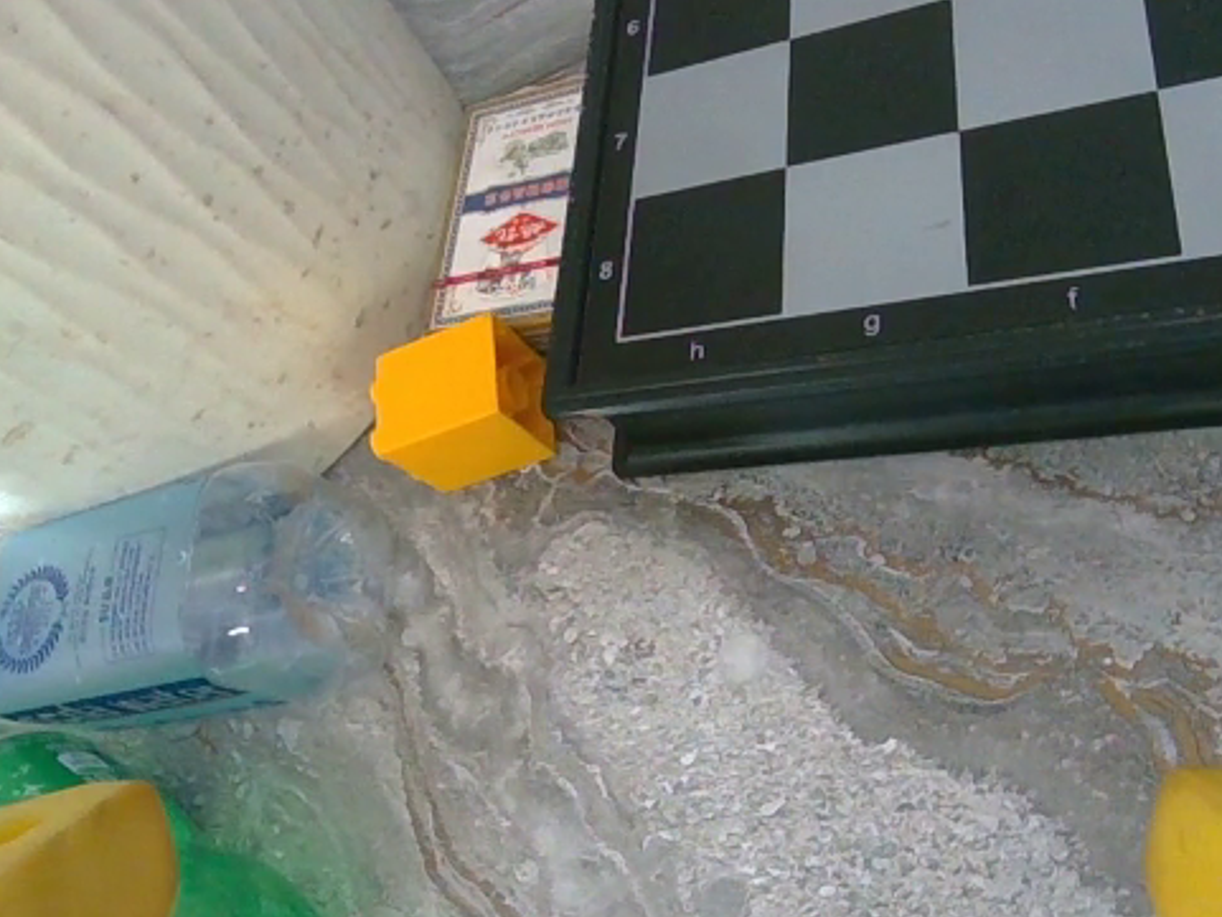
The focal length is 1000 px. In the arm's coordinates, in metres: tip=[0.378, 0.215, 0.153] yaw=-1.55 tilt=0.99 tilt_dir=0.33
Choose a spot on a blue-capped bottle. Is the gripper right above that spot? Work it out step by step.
Blue-capped bottle: pixel (199, 595)
Going straight down, the gripper lands at: (941, 894)
Error right in the picture ≈ -0.154 m
Error up in the picture ≈ 0.069 m
Picture right, in the arm's axes = (cos(yaw), sin(yaw)) = (cos(-1.55), sin(-1.55)) = (0.021, -1.000)
Picture up, in the arm's axes = (-sin(yaw), cos(yaw)) = (1.000, 0.021)
Move = error right × picture right + error up × picture up = -0.154 × (0.021, -1.000) + 0.069 × (1.000, 0.021) = (0.066, 0.155) m
Target = tip + move = (0.378, 0.215) + (0.066, 0.155) = (0.444, 0.370) m
Length of the move = √(0.066² + 0.155²) = 0.168 m
Lined up (within 0.02 m)? 0.168 ≥ 0.02, so no
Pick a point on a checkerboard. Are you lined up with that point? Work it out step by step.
Checkerboard: pixel (928, 92)
Going straight down, the gripper lands at: (941, 894)
Error right in the picture ≈ 0.031 m
Error up in the picture ≈ 0.163 m
Picture right, in the arm's axes = (cos(yaw), sin(yaw)) = (cos(-1.55), sin(-1.55)) = (0.021, -1.000)
Picture up, in the arm's axes = (-sin(yaw), cos(yaw)) = (1.000, 0.021)
Move = error right × picture right + error up × picture up = 0.031 × (0.021, -1.000) + 0.163 × (1.000, 0.021) = (0.164, -0.028) m
Target = tip + move = (0.378, 0.215) + (0.164, -0.028) = (0.542, 0.187) m
Length of the move = √(0.164² + (-0.028)²) = 0.166 m
Lined up (within 0.02 m)? 0.166 ≥ 0.02, so no
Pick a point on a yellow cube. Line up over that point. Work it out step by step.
Yellow cube: pixel (463, 422)
Going straight down, the gripper lands at: (941, 894)
Error right in the picture ≈ -0.098 m
Error up in the picture ≈ 0.114 m
Picture right, in the arm's axes = (cos(yaw), sin(yaw)) = (cos(-1.55), sin(-1.55)) = (0.021, -1.000)
Picture up, in the arm's axes = (-sin(yaw), cos(yaw)) = (1.000, 0.021)
Move = error right × picture right + error up × picture up = -0.098 × (0.021, -1.000) + 0.114 × (1.000, 0.021) = (0.112, 0.100) m
Target = tip + move = (0.378, 0.215) + (0.112, 0.100) = (0.490, 0.315) m
Length of the move = √(0.112² + 0.100²) = 0.150 m
Lined up to begin with (within 0.02 m)? 0.150 ≥ 0.02, so no
